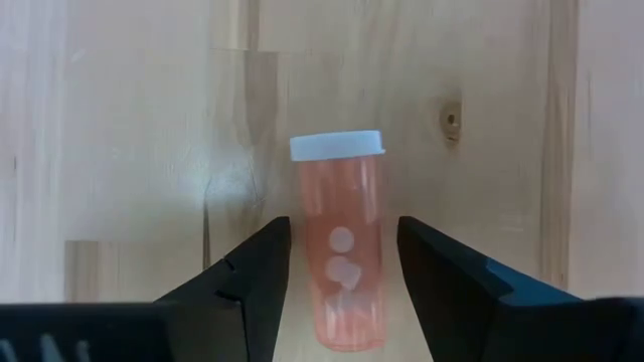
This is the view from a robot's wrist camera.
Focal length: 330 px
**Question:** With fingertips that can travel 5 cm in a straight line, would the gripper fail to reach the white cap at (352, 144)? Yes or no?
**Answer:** no

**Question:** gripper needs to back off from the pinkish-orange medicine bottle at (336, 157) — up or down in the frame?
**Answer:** down

